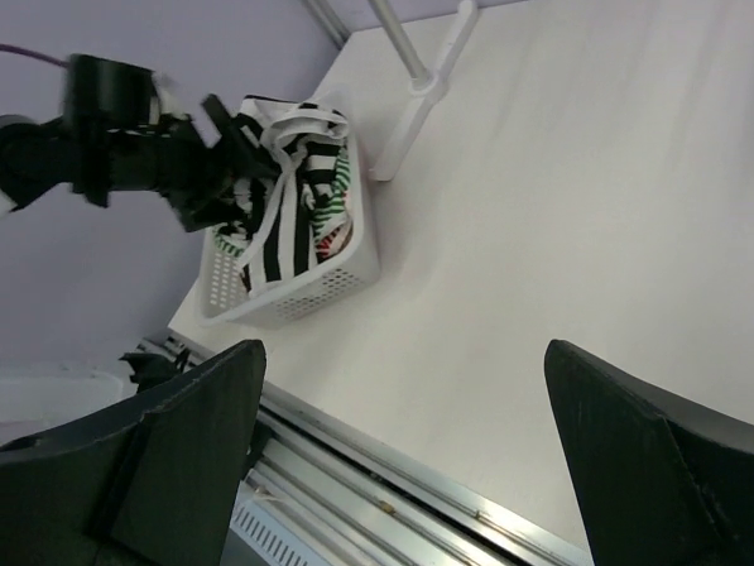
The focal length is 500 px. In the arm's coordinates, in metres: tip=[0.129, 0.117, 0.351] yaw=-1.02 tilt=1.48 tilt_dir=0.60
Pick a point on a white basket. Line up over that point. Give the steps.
White basket: pixel (346, 277)
Going straight down, the gripper lands at: (622, 519)
Error right in the image ~ -0.235 m
Error up in the image ~ 0.275 m
Image right, in the arm's axes = (cos(yaw), sin(yaw)) = (cos(-1.02), sin(-1.02)) = (0.523, -0.852)
Image up, in the arm's axes = (-sin(yaw), cos(yaw)) = (0.852, 0.523)
Move = error right * image right + error up * image up = -0.235 * (0.523, -0.852) + 0.275 * (0.852, 0.523) = (0.111, 0.344) m
Goal = tip + move = (0.129, 0.117) + (0.111, 0.344) = (0.240, 0.461) m
Length of the move = sqrt(0.111**2 + 0.344**2) = 0.361 m
Lined up already (within 0.02 m)? 0.361 >= 0.02, so no
